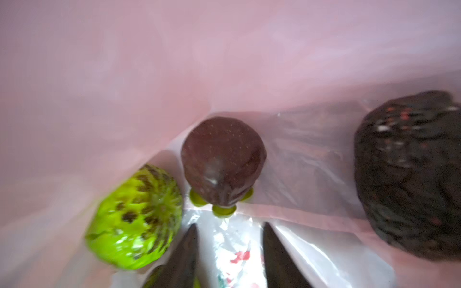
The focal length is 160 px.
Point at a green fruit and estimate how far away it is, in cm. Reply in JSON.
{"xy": [135, 225], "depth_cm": 11.4}
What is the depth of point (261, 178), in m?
0.139
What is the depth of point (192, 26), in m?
0.176
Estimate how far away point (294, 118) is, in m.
0.134
